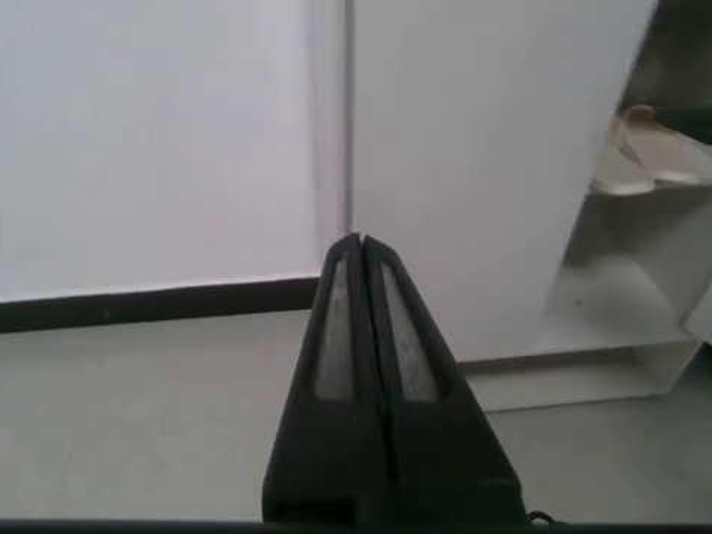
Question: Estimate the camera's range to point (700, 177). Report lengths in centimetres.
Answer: 48.1 cm.

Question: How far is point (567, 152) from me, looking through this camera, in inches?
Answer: 15.1 in.

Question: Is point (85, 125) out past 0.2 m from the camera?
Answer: Yep.

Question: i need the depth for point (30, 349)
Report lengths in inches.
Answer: 25.0 in.

